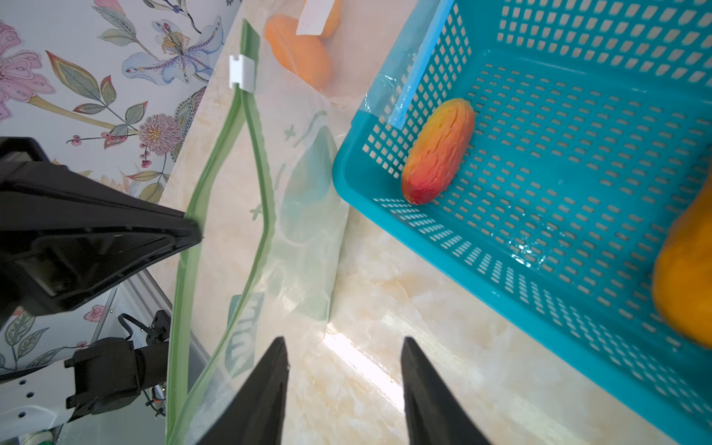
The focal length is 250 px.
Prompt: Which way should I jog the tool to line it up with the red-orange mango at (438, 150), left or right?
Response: Right.

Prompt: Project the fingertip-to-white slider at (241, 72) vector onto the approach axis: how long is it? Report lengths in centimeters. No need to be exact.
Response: 9 centimeters.

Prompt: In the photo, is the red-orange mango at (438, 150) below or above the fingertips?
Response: Above.

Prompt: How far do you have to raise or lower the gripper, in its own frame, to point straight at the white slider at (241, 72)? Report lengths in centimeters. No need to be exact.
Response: Up: 9 centimeters.

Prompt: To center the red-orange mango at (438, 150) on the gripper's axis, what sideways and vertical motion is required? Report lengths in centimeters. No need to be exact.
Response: Right: 9 centimeters, up: 3 centimeters.

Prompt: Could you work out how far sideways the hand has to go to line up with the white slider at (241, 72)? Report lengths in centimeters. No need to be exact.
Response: Left: 6 centimeters.

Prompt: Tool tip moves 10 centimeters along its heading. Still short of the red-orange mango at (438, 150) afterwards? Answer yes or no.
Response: Yes.

